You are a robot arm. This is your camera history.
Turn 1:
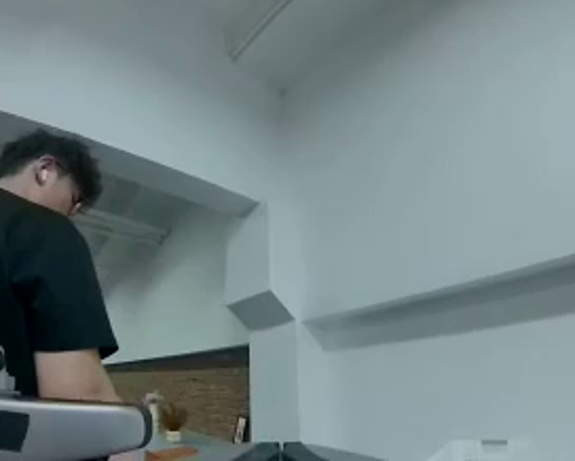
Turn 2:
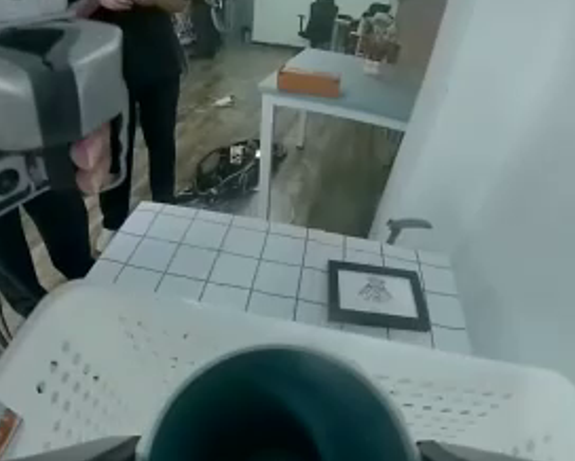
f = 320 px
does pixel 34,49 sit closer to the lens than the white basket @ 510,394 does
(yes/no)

Yes.

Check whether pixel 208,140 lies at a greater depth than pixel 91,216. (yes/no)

Yes.

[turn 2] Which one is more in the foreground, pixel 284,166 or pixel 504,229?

Pixel 504,229.

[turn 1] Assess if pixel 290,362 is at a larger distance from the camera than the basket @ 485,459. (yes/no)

Yes.

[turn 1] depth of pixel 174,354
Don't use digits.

Nine feet.

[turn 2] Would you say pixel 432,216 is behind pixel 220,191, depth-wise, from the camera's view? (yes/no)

No.

